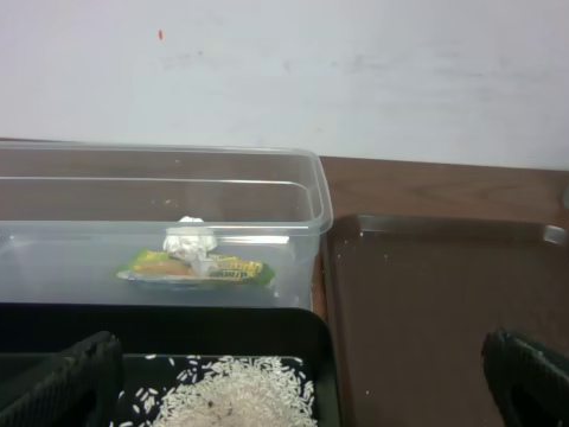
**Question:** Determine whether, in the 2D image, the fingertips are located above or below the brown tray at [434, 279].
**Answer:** below

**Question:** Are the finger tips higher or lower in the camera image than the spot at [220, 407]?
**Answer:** higher

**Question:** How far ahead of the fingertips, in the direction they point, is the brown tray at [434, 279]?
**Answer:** 23.5 cm

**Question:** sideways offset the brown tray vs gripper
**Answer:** right by 12.8 cm

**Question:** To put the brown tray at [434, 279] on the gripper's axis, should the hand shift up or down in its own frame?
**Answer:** down

